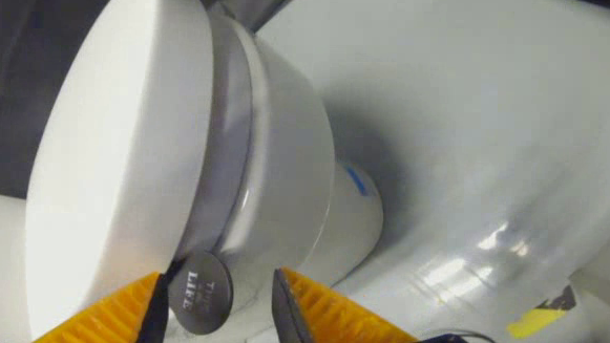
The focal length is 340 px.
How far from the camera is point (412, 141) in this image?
51.7 cm

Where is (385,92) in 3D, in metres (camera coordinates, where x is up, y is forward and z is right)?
(0.150, 0.562, 0.145)

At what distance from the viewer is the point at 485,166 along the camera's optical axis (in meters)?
0.444

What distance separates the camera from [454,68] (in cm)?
50.6

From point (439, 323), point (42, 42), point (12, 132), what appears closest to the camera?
point (439, 323)

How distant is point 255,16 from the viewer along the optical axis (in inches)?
33.10

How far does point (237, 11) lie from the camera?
2.726 feet

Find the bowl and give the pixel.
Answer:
(285, 170)

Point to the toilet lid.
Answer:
(118, 148)

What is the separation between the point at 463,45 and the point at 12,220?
2.733ft

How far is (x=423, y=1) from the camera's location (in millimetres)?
559

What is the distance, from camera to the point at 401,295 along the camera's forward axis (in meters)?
0.448

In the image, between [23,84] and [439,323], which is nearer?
[439,323]

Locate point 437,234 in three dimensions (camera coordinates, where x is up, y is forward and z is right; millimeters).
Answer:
(-106, 459, 197)

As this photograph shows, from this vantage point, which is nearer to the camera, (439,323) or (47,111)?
(439,323)

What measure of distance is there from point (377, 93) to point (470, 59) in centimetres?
18.7

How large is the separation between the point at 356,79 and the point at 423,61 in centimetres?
13.4

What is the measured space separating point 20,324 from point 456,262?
603 mm

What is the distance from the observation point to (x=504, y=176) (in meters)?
0.422
